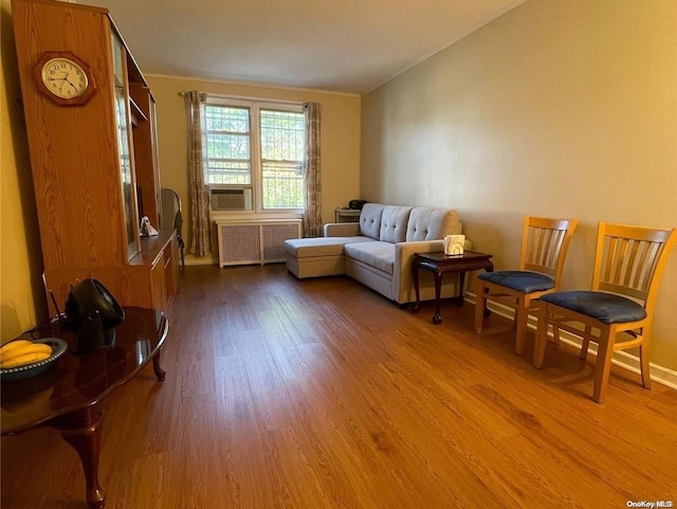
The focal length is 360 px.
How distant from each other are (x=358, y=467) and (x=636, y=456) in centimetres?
116

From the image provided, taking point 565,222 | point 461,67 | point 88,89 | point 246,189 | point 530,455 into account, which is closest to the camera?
point 530,455

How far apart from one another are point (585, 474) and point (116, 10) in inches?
170

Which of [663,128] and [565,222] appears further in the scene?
[565,222]

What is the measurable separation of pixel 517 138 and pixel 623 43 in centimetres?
87

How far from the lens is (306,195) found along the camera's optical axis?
18.0 feet

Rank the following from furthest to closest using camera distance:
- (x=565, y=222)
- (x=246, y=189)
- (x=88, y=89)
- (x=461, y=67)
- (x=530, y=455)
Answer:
(x=246, y=189)
(x=461, y=67)
(x=565, y=222)
(x=88, y=89)
(x=530, y=455)

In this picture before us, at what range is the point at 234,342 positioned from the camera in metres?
2.61

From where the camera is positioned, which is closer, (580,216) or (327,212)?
(580,216)

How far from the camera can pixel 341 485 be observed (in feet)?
4.44

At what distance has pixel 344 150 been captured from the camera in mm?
5758

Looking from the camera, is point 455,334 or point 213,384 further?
point 455,334

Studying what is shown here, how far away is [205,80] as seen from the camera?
490 cm

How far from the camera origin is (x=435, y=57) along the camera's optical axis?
152 inches

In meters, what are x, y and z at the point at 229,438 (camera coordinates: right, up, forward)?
(-0.48, -0.81, 1.60)

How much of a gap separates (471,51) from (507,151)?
1079 mm

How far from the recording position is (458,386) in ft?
6.66

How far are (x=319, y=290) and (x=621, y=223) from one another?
268cm

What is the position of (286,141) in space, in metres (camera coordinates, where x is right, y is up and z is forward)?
(-0.80, 1.72, 5.49)

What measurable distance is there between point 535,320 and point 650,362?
2.59 ft

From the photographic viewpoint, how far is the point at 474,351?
97.3 inches

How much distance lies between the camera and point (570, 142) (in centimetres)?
252

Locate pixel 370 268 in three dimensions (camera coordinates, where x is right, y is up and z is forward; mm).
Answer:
(340, -145, 3807)
